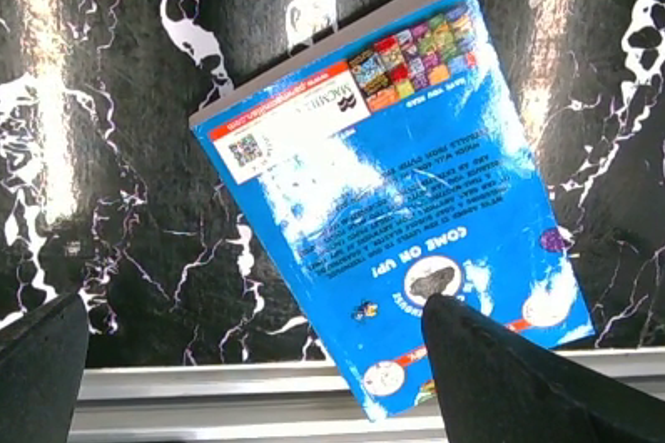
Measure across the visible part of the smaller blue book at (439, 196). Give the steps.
Real span ~ 12.8 cm
Edge pixels: (288, 282), (529, 146)
Span in the image = sqrt((529 - 288)**2 + (282 - 146)**2) = 277 px
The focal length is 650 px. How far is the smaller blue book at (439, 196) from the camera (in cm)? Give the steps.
Distance from the camera = focal length * real span / span in the image = 650 * 12.8 / 277 = 30.0 cm
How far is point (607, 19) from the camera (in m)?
0.31
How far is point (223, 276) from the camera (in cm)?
34.0
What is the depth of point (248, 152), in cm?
29.0
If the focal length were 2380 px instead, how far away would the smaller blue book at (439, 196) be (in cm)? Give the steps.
Distance from the camera = focal length * real span / span in the image = 2380 * 12.8 / 277 = 110.0 cm
